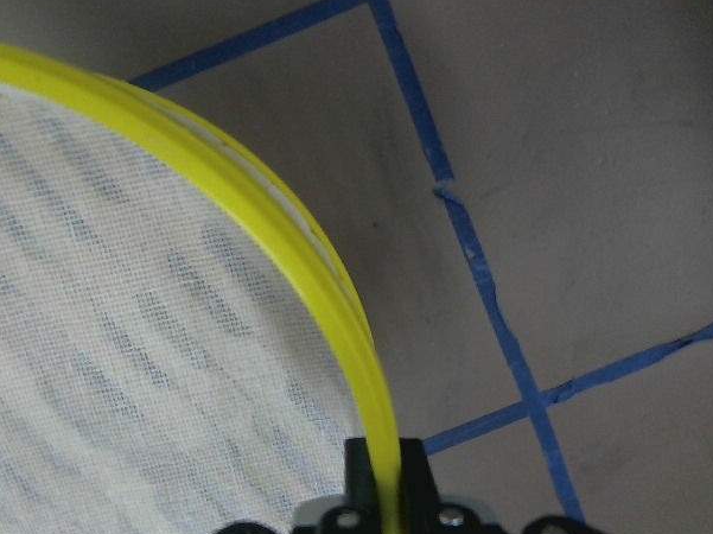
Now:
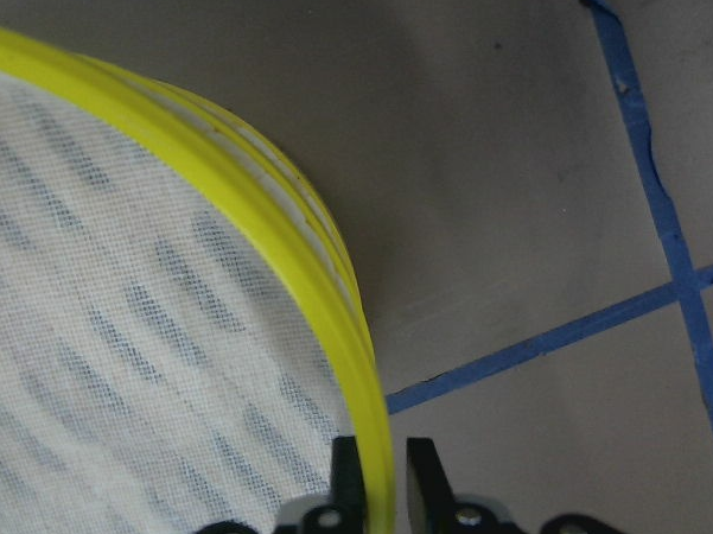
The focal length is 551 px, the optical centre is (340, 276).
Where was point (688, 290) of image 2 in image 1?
[536, 407]
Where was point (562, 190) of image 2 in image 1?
[430, 330]
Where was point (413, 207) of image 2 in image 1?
hidden
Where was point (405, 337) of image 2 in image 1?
hidden
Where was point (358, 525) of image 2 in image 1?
on the gripper
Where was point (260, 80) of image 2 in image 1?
hidden
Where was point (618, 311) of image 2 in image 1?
[481, 424]
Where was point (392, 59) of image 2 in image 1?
hidden
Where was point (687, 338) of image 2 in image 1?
[539, 446]
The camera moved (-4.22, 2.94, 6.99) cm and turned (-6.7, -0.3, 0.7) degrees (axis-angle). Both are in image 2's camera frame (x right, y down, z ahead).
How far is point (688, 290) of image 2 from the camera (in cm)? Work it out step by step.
Same point in image 1: (536, 407)
Lens distortion: small
Without the rotation = (536, 407) rotated by (6.7, 0.3, -0.7) degrees = (536, 338)
Disparity in x = 536 - 688 = -152 px
Pixels from centre = 536 - 340 = 196 px
Depth = (focal length · move right - pixels from centre · move ahead) / disparity = (551 · (-4.22) - 196 · 6.99) / (-152) = (-2325.22 - 1370.04) / (-152) = -3695.26 / (-152) = 24.3 cm
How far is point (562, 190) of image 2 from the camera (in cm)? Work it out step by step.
Same point in image 1: (430, 330)
Lens distortion: small
Without the rotation = (430, 330) rotated by (6.7, 0.3, -0.7) degrees = (433, 264)
Disparity in x = 433 - 562 = -129 px
Pixels from centre = 433 - 340 = 93 px
Depth = (focal length · move right - pixels from centre · move ahead) / disparity = (551 · (-4.22) - 93 · 6.99) / (-129) = (-2325.22 - 650.07) / (-129) = -2975.29 / (-129) = 23.1 cm
